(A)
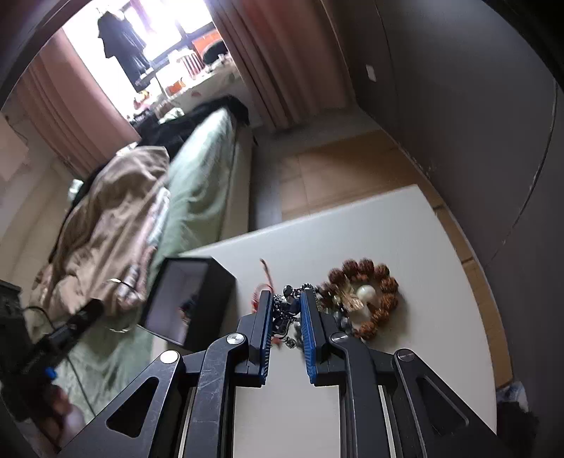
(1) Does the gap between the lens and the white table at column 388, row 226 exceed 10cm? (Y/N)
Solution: Y.
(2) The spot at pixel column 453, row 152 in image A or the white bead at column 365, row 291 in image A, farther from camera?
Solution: The spot at pixel column 453, row 152 in image A.
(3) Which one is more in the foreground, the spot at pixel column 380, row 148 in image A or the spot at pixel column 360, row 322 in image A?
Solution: The spot at pixel column 360, row 322 in image A.
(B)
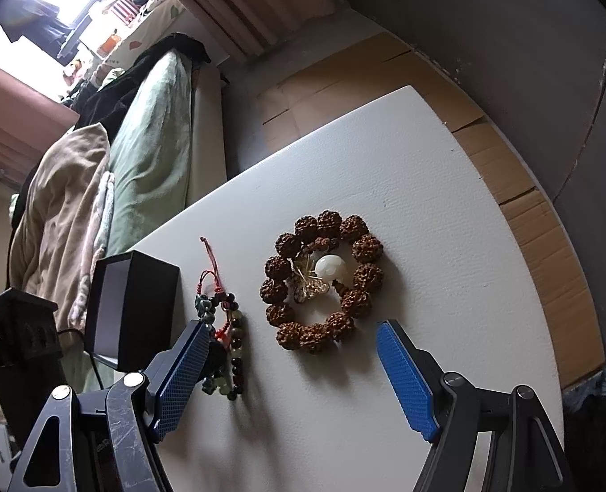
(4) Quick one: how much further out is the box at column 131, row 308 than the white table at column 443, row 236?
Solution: 5.3cm.
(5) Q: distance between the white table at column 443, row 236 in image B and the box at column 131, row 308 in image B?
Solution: 25.6cm.
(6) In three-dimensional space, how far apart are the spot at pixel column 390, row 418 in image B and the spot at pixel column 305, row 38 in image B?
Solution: 157.5cm.
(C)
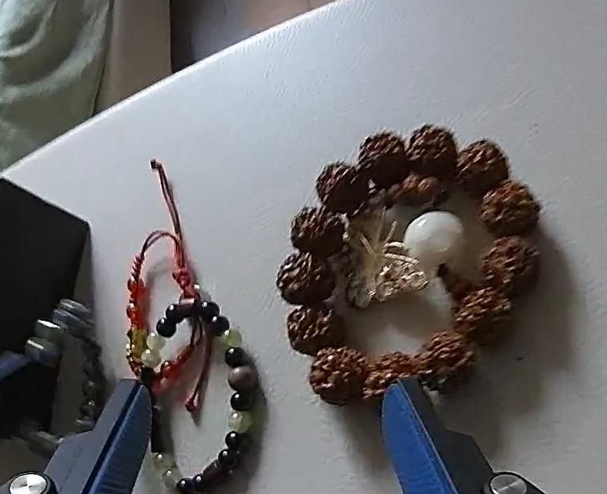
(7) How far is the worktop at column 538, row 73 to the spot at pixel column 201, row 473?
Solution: 19.6cm.
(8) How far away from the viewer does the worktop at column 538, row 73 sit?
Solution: 16.6cm.
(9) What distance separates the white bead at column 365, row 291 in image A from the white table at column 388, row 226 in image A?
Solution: 9.9cm.
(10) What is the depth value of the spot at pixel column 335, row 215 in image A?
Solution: 29.2cm.
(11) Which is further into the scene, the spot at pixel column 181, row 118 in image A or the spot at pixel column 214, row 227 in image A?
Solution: The spot at pixel column 181, row 118 in image A.
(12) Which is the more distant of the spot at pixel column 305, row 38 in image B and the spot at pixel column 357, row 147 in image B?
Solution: The spot at pixel column 305, row 38 in image B.
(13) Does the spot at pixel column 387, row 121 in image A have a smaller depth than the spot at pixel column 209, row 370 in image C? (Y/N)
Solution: N.
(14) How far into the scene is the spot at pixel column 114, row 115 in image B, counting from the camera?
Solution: 69.0cm.
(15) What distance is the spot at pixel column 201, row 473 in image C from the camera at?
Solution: 16.7cm.
